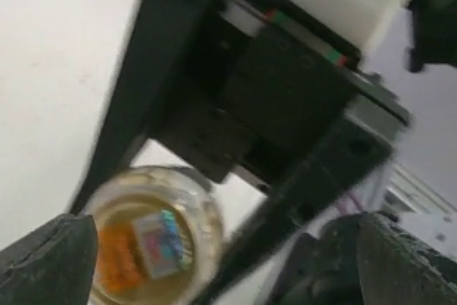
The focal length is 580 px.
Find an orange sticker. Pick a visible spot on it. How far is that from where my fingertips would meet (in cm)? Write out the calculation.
Where the fingertips would meet: pixel (223, 224), depth ≈ 14.9 cm
Orange sticker: pixel (120, 270), depth ≈ 17.1 cm
Ahead = object depth - fingertip depth = 17.1 - 14.9 = 2.2 cm
Right of the fingertips ≈ -3.1 cm
Down from the fingertips ≈ 1.6 cm
Distance = √(ahead² + right² + down²) = √(2.2² + (-3.1)² + 1.6²) = 4.1 cm
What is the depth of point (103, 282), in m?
0.171
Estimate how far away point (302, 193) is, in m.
0.203
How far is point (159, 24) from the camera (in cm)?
19.3
